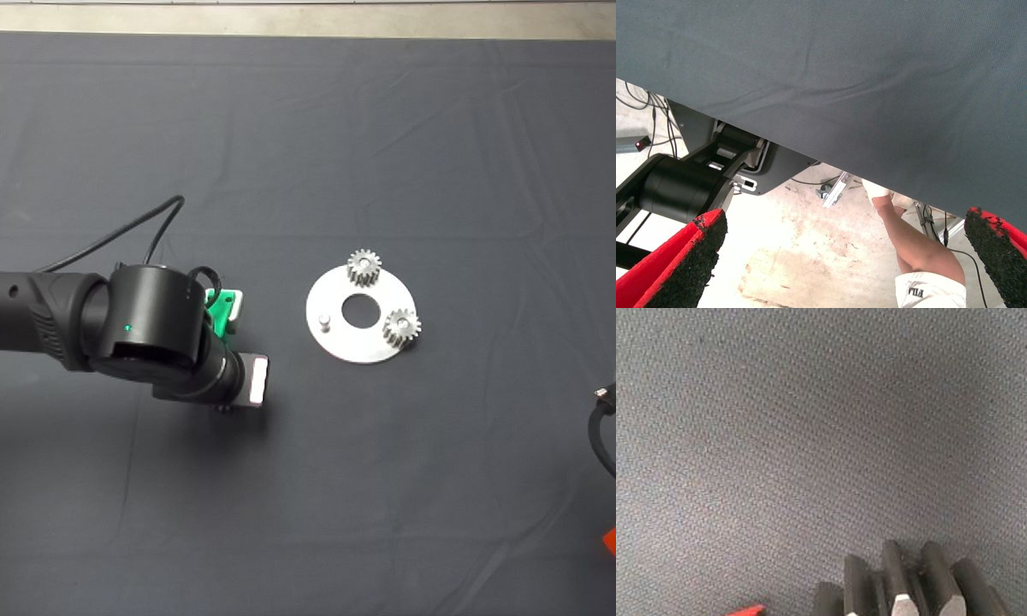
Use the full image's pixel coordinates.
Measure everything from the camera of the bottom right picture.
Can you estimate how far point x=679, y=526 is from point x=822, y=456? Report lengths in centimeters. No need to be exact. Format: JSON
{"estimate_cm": 3}
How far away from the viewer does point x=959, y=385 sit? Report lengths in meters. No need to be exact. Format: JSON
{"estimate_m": 0.09}
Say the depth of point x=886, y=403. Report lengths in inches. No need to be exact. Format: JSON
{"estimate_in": 4}
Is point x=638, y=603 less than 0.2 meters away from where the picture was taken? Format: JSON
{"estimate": true}
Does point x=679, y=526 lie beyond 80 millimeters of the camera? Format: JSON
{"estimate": true}
